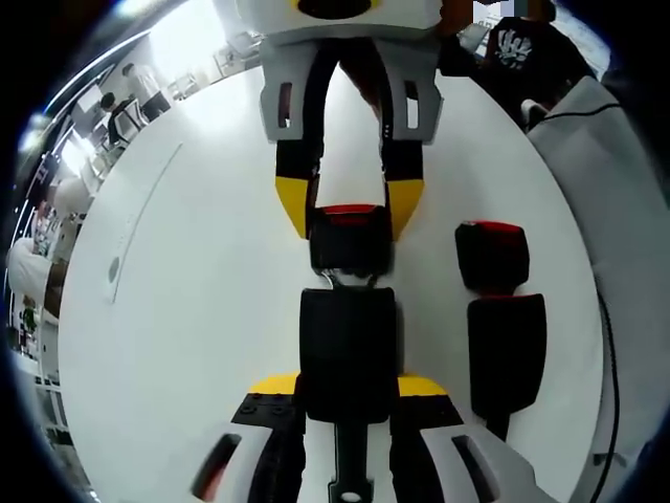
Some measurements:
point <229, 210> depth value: 17.3 cm
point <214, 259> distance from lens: 15.7 cm
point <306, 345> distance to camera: 9.6 cm
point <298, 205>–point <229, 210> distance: 8.6 cm
